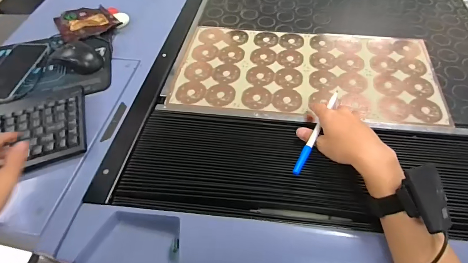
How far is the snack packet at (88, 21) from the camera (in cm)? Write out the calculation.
Opposite edges: (57, 30), (115, 16)
True size ~ 14.2 cm
Apparent size = sqrt((115 - 57)**2 + (30 - 16)**2) = 60 px
Focal length ~ 300 px
Distance from the camera = focal length * true size / apparent size = 300 * 14.2 / 60 = 71.0 cm
